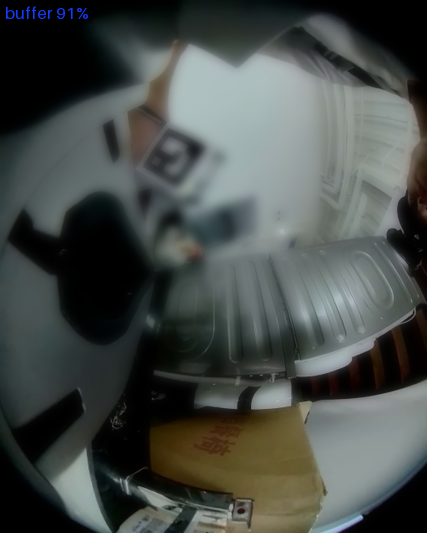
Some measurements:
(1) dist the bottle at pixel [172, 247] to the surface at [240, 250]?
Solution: 2.255 m
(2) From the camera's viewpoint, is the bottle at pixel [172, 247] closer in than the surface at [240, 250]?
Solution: yes
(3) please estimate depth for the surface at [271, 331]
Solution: 0.375 m
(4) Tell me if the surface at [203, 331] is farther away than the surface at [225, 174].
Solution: no
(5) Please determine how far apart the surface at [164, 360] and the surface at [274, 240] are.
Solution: 2.354 m
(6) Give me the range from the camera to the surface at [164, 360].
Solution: 0.406 m
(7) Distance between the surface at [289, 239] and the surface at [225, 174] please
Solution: 1.617 m
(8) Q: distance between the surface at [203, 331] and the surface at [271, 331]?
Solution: 0.241 m
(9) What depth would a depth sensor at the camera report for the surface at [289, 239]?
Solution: 2.116 m
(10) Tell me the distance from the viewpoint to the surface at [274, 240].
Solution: 2.152 m
